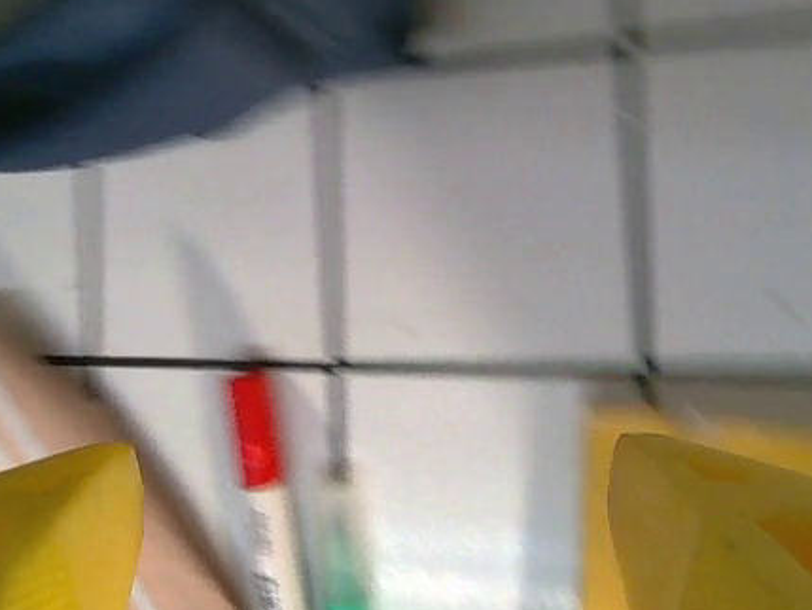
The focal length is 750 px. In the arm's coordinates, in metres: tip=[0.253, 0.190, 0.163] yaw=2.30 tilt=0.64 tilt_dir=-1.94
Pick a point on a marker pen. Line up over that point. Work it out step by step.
Marker pen: pixel (254, 444)
Where the gripper would land: (523, 353)
Error right in the image ~ -0.088 m
Error up in the image ~ -0.029 m
Image right, in the arm's axes = (cos(yaw), sin(yaw)) = (cos(2.30), sin(2.30)) = (-0.666, 0.746)
Image up, in the arm's axes = (-sin(yaw), cos(yaw)) = (-0.746, -0.666)
Move = error right * image right + error up * image up = -0.088 * (-0.666, 0.746) + (-0.029) * (-0.746, -0.666) = (0.080, -0.046) m
Goal = tip + move = (0.253, 0.190) + (0.080, -0.046) = (0.333, 0.144) m
Length of the move = sqrt(0.080**2 + (-0.046)**2) = 0.092 m
Already lined up (within 0.02 m)? 0.092 >= 0.02, so no
